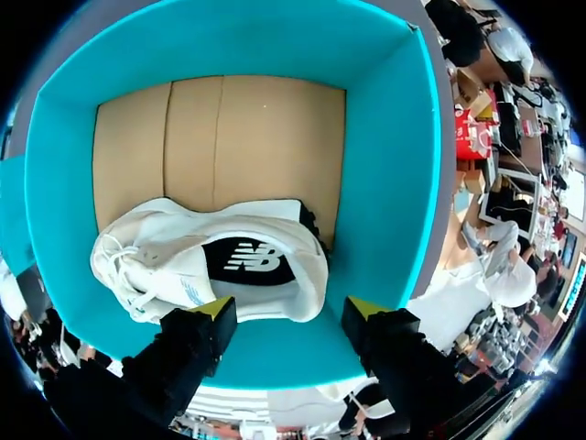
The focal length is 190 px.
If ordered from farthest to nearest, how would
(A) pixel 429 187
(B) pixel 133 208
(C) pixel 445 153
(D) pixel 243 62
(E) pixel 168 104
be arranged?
(C) pixel 445 153, (B) pixel 133 208, (E) pixel 168 104, (D) pixel 243 62, (A) pixel 429 187

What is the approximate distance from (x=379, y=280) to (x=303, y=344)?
0.335 ft

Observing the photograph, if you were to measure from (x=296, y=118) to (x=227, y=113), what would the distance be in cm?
7.6

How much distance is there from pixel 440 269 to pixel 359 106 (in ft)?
1.342

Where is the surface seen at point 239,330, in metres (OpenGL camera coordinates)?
(-0.056, -0.115, -0.183)

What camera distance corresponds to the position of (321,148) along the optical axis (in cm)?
20.5

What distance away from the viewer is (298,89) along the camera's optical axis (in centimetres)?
18.0

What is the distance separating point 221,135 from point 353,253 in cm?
18.7

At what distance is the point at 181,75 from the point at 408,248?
0.902 feet

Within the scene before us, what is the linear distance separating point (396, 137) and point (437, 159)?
0.137 ft

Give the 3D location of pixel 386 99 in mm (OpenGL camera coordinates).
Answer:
(77, 100, -117)

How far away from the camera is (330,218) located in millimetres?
229

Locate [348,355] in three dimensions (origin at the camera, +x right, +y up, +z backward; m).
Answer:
(0.057, -0.130, -0.155)

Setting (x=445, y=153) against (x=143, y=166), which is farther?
(x=445, y=153)

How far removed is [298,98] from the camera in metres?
0.184

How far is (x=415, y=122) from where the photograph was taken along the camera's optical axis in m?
0.093

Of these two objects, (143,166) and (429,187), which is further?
(143,166)

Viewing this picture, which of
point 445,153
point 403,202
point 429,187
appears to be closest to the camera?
point 429,187

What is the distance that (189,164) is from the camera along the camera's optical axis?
0.617 ft

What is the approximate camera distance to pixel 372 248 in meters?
0.152

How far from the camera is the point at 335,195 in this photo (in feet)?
0.731

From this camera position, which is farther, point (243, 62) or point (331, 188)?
point (331, 188)

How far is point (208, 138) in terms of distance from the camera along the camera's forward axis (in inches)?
7.22
